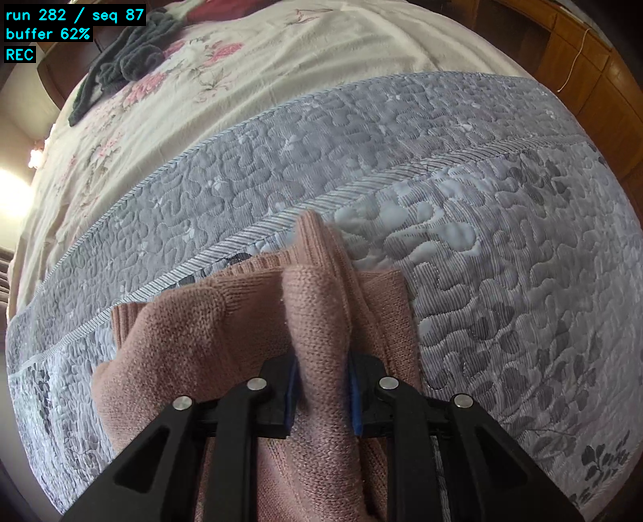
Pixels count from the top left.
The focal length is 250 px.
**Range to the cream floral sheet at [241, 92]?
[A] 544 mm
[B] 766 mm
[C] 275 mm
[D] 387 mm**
[C]

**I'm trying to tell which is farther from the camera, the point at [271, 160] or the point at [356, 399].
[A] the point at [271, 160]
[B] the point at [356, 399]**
[A]

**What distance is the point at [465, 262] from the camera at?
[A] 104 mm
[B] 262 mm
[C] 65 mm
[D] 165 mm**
[D]

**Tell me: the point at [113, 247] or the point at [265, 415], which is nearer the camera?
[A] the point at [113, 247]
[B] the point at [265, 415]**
[B]

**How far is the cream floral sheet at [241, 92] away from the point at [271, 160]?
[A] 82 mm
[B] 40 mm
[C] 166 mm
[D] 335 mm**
[C]

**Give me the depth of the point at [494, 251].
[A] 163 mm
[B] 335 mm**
[A]

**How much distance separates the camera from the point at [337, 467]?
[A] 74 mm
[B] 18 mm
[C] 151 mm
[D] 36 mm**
[A]

